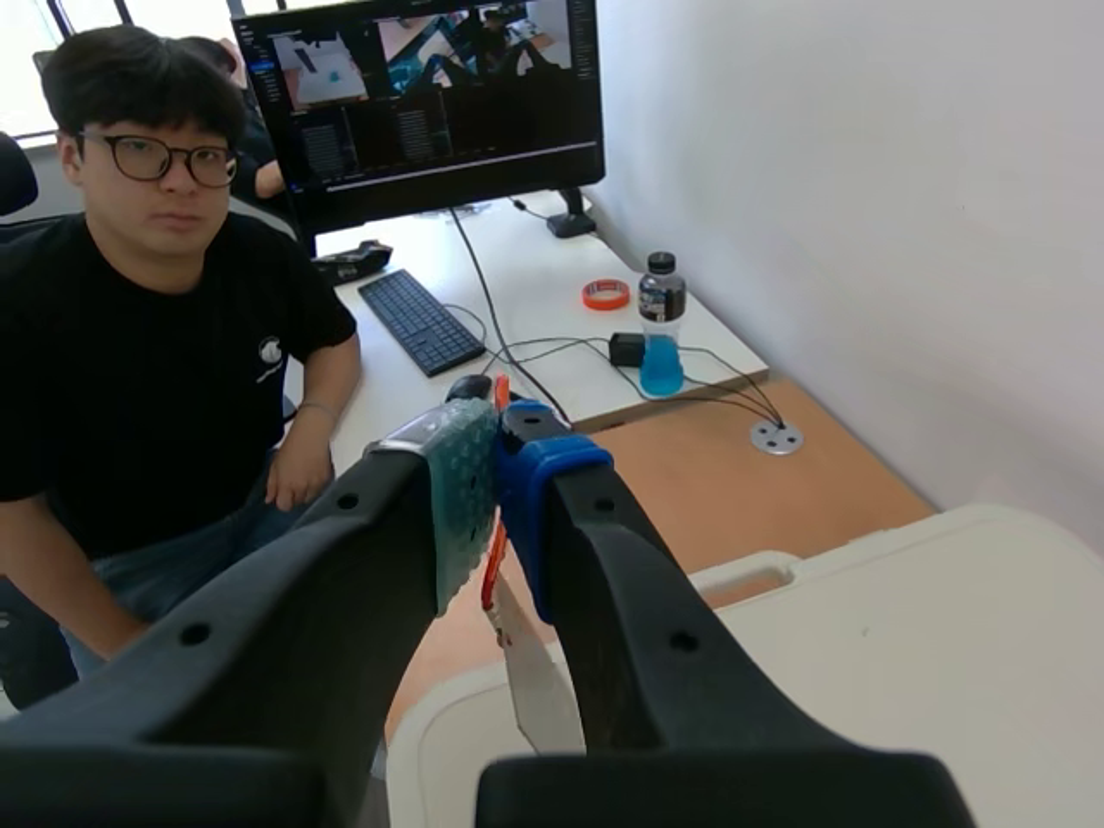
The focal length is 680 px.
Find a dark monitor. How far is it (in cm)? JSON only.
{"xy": [404, 107], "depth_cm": 120.5}
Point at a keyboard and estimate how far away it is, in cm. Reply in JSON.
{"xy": [432, 335], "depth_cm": 124.7}
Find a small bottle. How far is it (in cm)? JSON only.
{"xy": [661, 285], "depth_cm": 95.3}
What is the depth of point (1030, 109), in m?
0.605
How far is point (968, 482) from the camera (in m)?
0.783
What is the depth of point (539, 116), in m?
1.270
